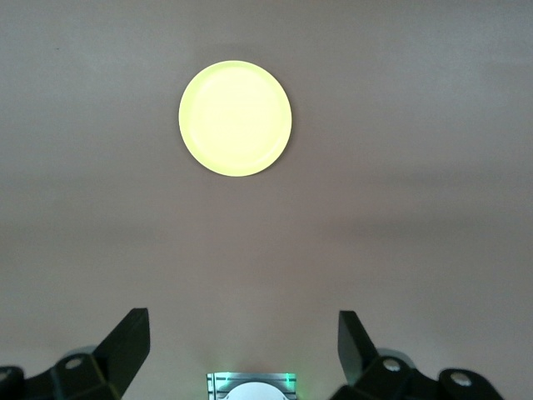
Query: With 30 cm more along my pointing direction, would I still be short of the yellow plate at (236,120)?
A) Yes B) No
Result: A
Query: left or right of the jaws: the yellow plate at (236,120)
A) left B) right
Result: A
